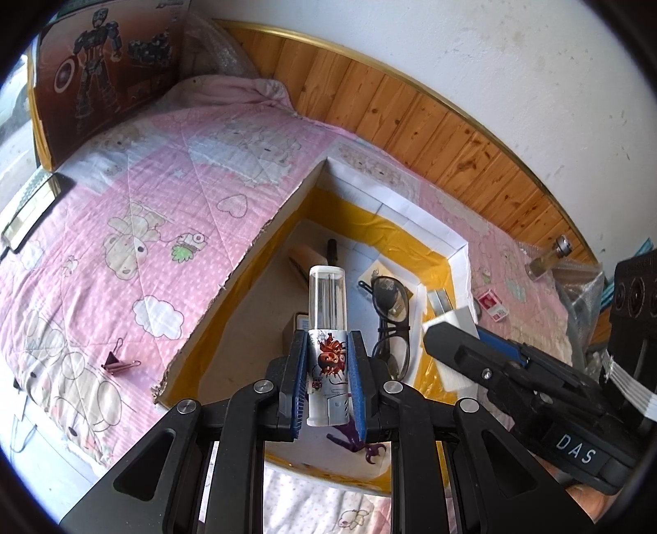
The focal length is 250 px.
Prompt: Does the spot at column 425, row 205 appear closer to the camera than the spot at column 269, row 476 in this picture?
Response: No

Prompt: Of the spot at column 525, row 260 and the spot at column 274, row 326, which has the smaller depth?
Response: spot at column 274, row 326

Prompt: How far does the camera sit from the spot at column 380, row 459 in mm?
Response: 225

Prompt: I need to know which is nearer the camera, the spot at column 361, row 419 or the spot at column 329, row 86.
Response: spot at column 361, row 419

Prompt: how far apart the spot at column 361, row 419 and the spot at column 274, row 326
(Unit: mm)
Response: 219

